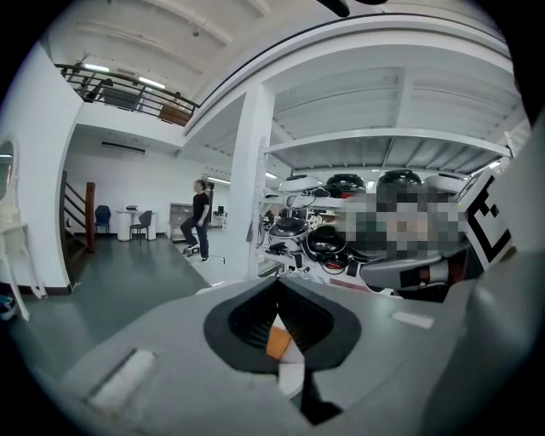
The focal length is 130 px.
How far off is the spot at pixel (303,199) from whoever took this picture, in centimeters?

Approx. 77 cm

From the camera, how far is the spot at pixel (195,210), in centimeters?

Approx. 247 cm

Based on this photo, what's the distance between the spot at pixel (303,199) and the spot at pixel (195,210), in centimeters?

Approx. 249 cm

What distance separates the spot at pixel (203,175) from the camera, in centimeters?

Approx. 418 cm

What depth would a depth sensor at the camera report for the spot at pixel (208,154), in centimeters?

Approx. 327 cm

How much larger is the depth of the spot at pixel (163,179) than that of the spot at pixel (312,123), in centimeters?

Approx. 110 cm

